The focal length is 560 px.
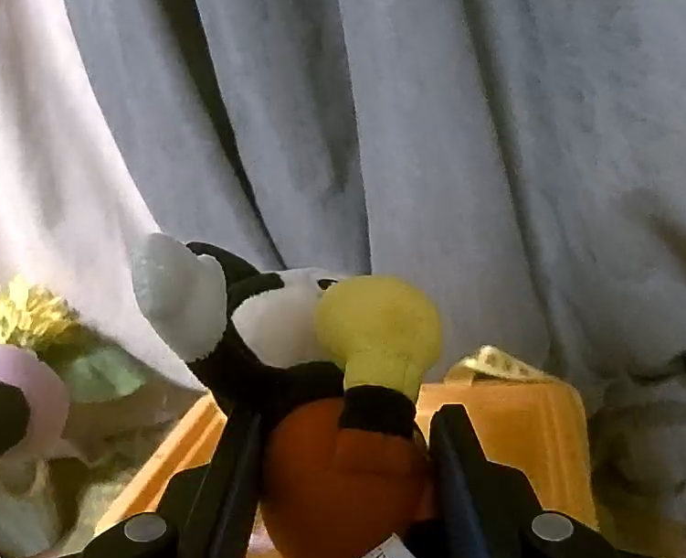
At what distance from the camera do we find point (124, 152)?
44.9 cm

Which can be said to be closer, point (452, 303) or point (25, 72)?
point (452, 303)

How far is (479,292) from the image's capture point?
399mm

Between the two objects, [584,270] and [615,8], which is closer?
[615,8]

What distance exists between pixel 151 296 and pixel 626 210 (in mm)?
319

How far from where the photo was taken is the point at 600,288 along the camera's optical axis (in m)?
0.40

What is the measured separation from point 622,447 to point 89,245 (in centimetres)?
52.3

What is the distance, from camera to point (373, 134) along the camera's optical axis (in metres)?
0.37

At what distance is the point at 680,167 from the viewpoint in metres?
0.28

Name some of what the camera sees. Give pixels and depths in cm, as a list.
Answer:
- box [521, 429]: 39.4 cm
- mouse [347, 484]: 9.7 cm
- white vase [18, 493]: 44.4 cm

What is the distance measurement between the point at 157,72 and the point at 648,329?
16.68 inches

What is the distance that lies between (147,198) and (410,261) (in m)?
0.23

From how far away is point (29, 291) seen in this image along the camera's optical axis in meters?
0.50

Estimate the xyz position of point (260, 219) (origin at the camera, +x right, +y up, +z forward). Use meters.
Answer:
(-0.065, 0.046, 0.442)

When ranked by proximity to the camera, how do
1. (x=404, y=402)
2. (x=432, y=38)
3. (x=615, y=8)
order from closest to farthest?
(x=404, y=402) < (x=615, y=8) < (x=432, y=38)

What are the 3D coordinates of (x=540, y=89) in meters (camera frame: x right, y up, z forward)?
(0.140, 0.135, 0.368)

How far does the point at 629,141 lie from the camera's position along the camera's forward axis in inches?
11.90

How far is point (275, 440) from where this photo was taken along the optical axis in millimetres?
106
